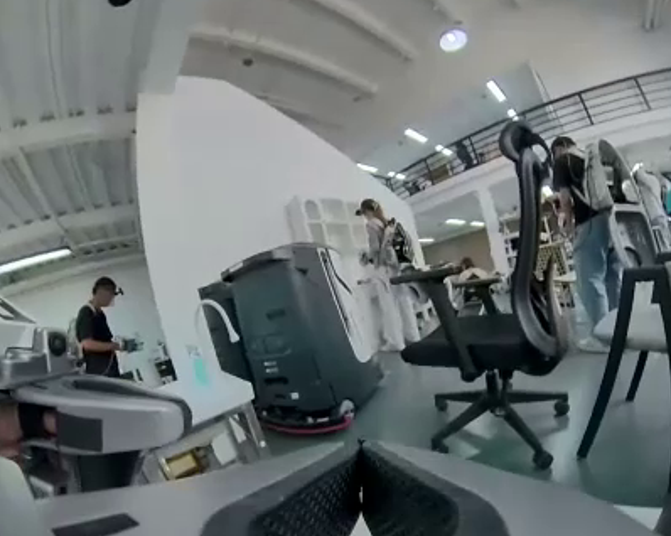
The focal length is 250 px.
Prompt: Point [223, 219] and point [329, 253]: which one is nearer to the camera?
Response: Point [329, 253]

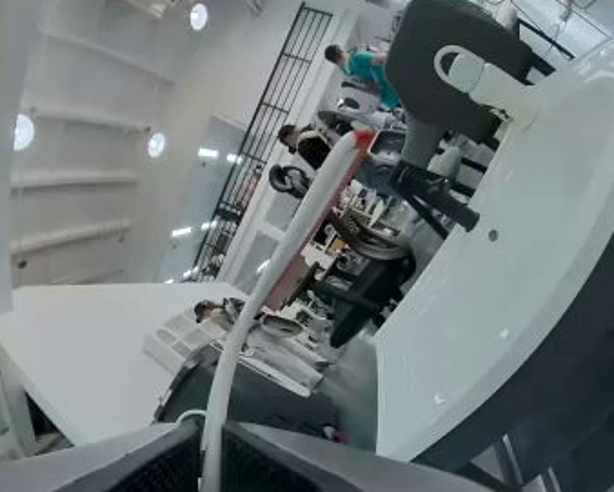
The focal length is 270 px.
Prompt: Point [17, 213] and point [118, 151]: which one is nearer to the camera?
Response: Point [17, 213]

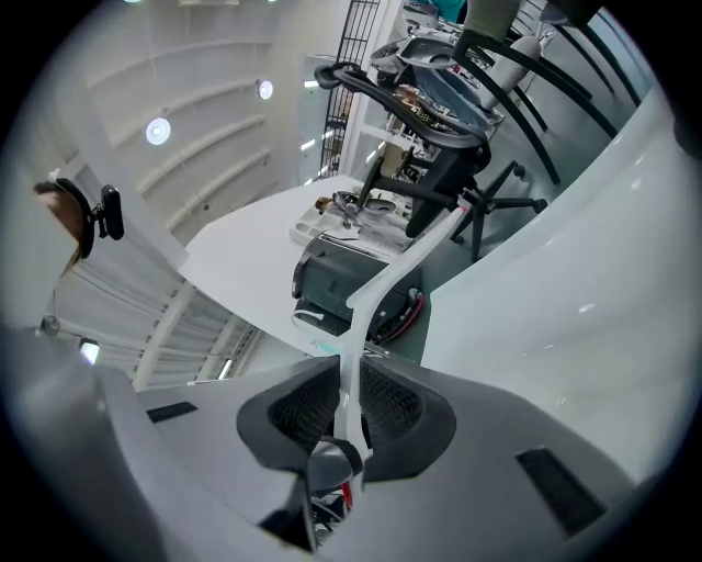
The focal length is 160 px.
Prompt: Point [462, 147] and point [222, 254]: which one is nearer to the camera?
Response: Point [462, 147]

